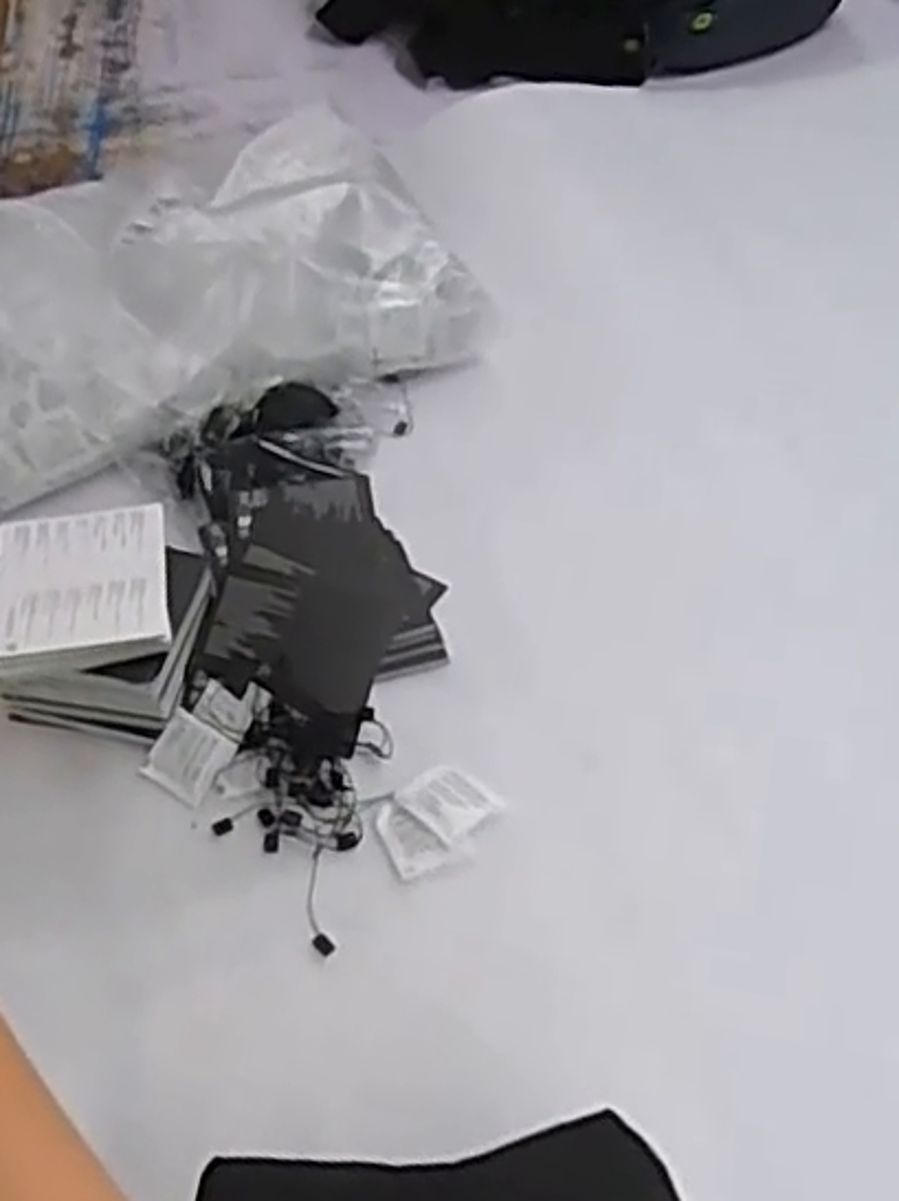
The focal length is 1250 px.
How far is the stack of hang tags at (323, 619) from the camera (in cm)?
71.8
